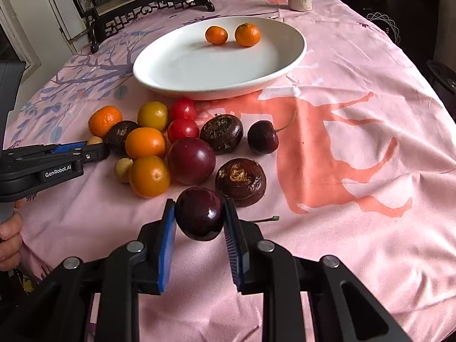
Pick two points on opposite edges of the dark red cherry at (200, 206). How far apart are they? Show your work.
Real span ≈ 3.0 cm
Edges: (200, 187), (200, 241)
Span in pixels = 241 - 187 = 54 px
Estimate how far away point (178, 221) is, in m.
0.113
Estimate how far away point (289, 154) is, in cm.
18.1
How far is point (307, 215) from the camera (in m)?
0.140
